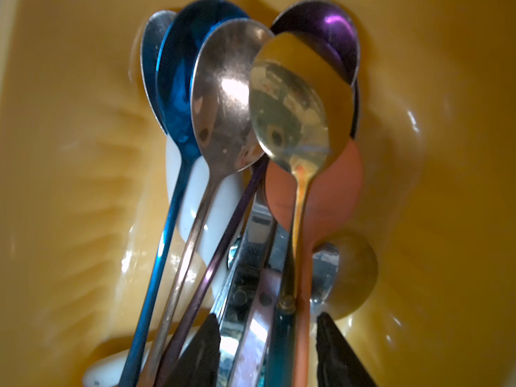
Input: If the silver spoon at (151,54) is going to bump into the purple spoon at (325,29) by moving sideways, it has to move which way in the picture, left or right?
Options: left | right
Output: right
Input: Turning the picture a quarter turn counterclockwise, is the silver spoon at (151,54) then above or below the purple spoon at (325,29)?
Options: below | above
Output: below
